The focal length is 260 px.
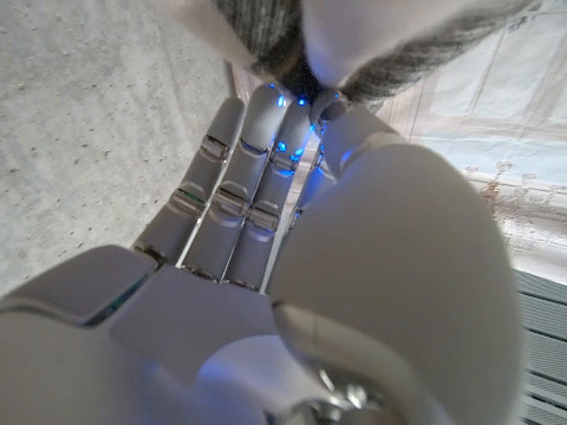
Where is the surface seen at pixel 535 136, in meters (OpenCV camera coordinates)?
(0.513, -0.143, 0.590)

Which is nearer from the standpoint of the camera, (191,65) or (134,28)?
(134,28)

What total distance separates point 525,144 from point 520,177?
81mm

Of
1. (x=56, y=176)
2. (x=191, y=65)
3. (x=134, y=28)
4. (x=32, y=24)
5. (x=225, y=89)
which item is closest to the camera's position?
(x=32, y=24)

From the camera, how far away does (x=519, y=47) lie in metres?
0.514

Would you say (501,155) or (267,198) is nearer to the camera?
(267,198)

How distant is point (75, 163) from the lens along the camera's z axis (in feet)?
1.431

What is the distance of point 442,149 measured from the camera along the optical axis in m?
0.678

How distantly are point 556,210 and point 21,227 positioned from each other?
1.069 m

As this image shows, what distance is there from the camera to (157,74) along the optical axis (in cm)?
57.1

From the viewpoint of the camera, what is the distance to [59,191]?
16.54 inches

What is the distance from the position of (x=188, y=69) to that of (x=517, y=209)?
87.6 cm

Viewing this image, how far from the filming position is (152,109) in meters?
0.578

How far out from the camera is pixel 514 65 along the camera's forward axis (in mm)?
530

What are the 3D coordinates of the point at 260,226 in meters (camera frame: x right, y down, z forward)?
(-0.011, 0.006, 0.116)

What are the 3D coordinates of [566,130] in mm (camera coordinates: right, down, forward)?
(546, -146, 565)

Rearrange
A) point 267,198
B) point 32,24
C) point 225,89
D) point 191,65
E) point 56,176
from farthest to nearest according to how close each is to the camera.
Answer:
point 225,89 > point 191,65 > point 56,176 > point 32,24 > point 267,198

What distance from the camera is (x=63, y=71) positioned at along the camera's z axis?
395 mm

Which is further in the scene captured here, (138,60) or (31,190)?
(138,60)

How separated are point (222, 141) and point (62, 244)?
1.622ft

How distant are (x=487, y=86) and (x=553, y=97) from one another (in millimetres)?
106

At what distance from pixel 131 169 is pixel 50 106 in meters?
0.182

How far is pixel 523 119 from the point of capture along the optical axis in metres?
0.579
